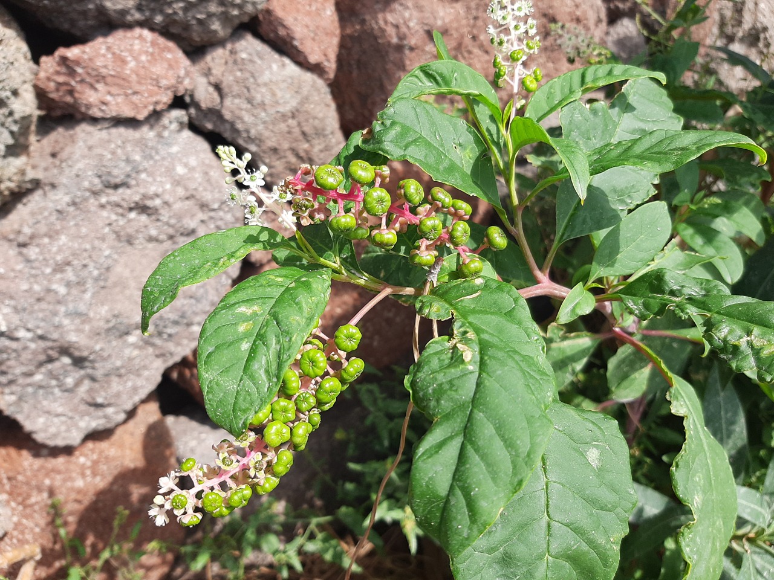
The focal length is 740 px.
3D distance between the drooping berry raceme at pixel x=264, y=435 and point x=110, y=52 (inches): 12.8
the large green leaf at pixel x=478, y=410 distance to camera (inches): 12.4
viewer distance to the berry cluster at pixel x=391, y=212 (inches): 14.5
est. distance the large green leaf at pixel x=478, y=410 to the berry cluster at pixel x=391, y=212 (inches): 4.3
the gray rock at pixel x=265, y=106 camera distance (inches): 22.3
